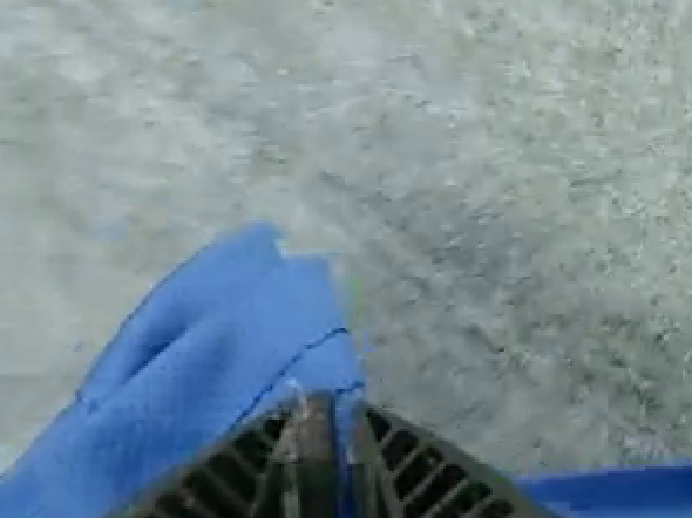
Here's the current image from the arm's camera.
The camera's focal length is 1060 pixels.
The distance from the camera to point <71, 41> is 23.1 centimeters.
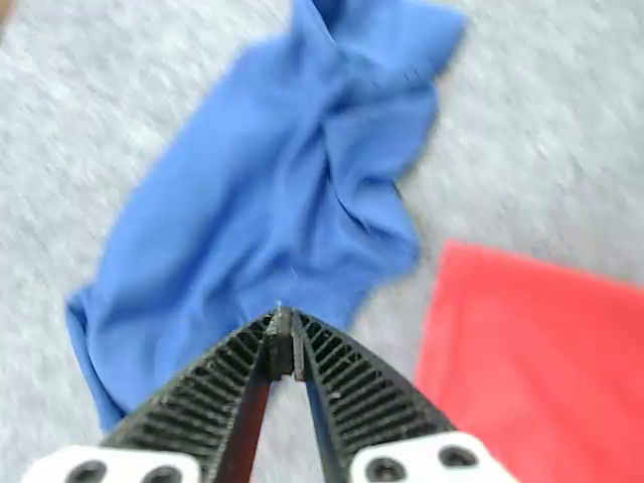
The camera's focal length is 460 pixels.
The distance from the camera to point <620, 436> is 24.9 centimeters.
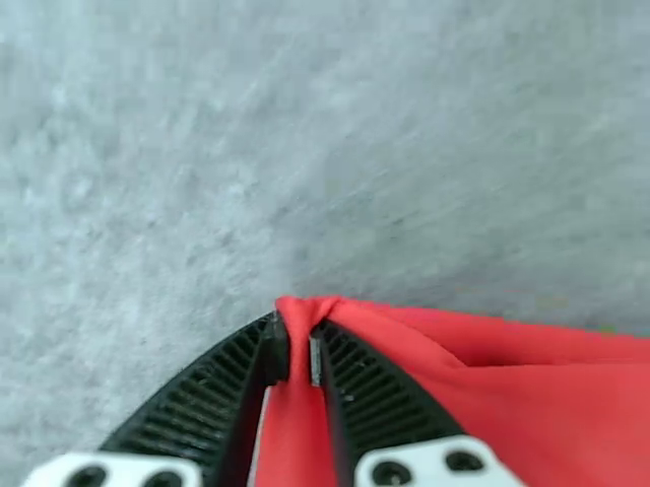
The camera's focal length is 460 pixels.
The distance from the camera to point <135, 467> is 7.2 centimeters.
